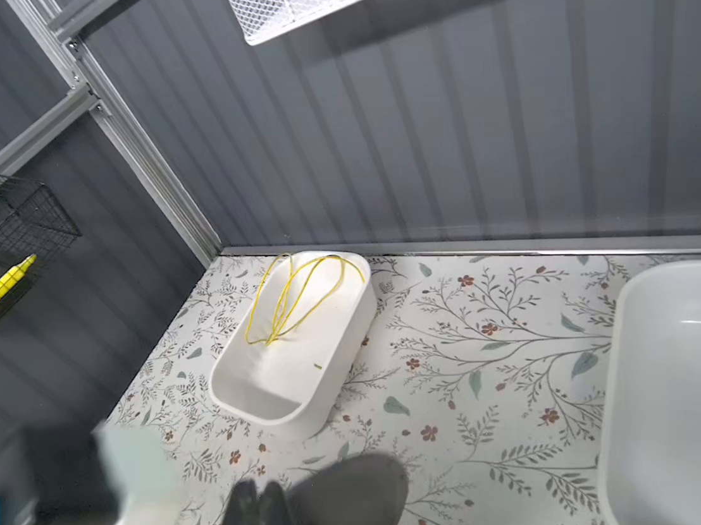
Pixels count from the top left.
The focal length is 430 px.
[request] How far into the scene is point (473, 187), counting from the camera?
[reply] Approx. 23.2 inches
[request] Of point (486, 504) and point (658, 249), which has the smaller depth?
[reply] Point (486, 504)
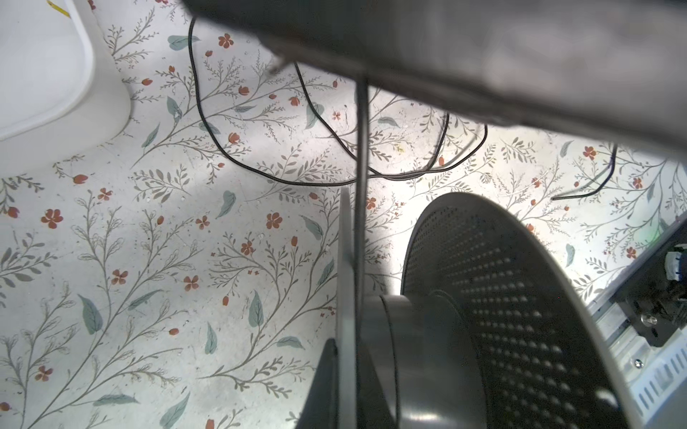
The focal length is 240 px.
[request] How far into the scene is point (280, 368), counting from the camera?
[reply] Approx. 9.1 inches
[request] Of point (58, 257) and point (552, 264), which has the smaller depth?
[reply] Point (552, 264)
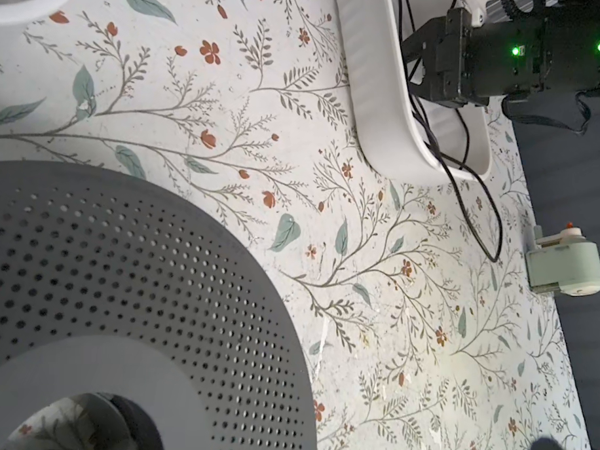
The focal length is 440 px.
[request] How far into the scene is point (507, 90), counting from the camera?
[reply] Approx. 13.6 inches
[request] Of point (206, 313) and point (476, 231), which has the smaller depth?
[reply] Point (206, 313)
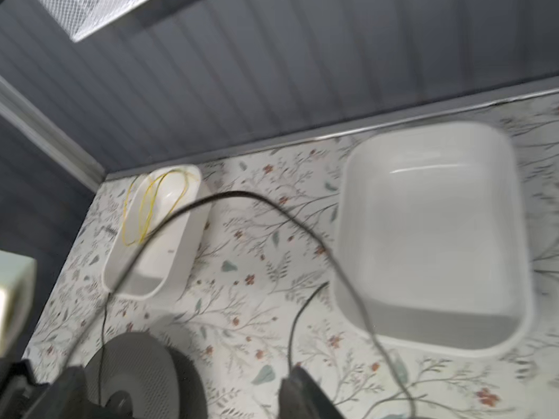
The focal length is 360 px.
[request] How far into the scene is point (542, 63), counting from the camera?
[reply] Approx. 21.3 inches
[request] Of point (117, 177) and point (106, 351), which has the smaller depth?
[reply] Point (106, 351)
